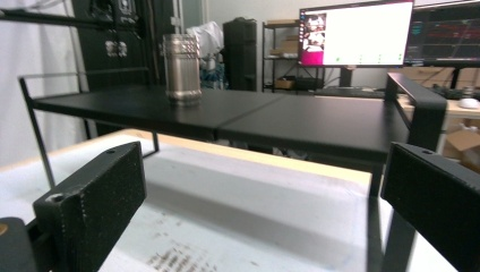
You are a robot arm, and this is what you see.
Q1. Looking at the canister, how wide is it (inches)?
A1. roughly 1.5 inches

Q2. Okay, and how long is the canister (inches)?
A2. roughly 3.0 inches

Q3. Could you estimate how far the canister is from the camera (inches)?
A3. roughly 11.0 inches

